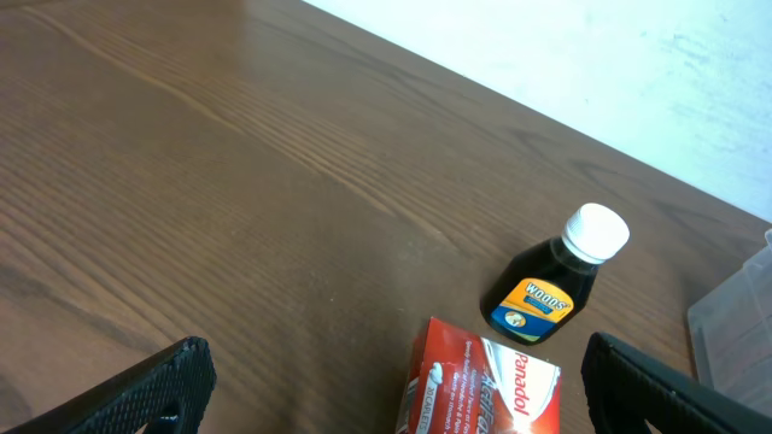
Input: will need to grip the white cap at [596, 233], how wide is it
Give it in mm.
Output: about 31mm
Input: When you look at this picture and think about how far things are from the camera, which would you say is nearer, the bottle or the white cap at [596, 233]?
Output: the white cap
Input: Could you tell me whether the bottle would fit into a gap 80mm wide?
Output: yes
